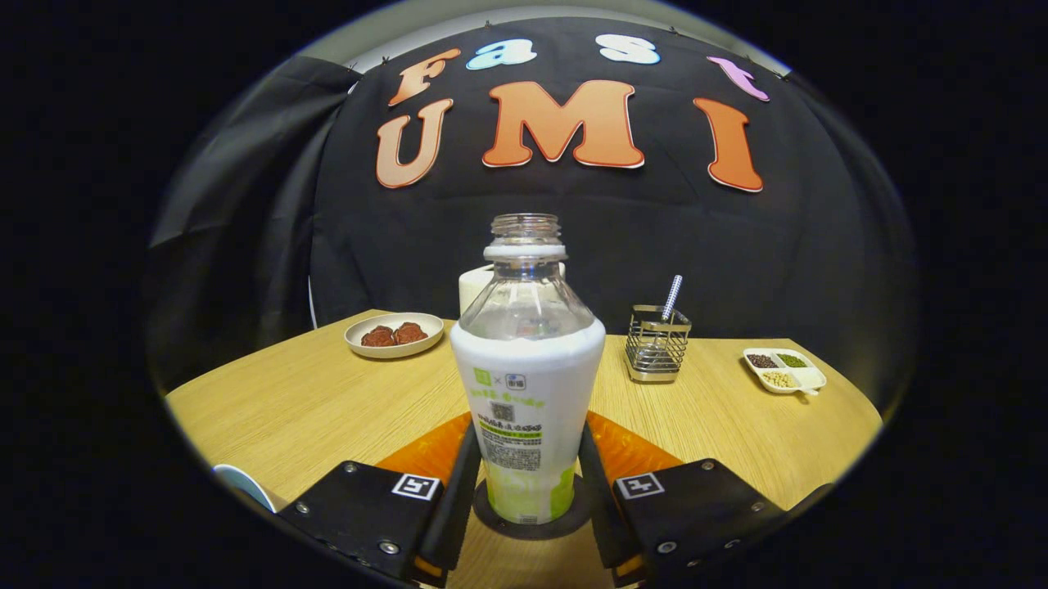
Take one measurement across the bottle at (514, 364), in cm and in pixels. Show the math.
Physical span ≈ 5.0 cm
Endpoints: (453, 353), (593, 380)
Span in the image = √((593 − 453)² + (380 − 353)²) = 143 px
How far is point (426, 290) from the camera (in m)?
0.650
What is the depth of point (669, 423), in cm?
20.5
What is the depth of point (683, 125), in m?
0.369
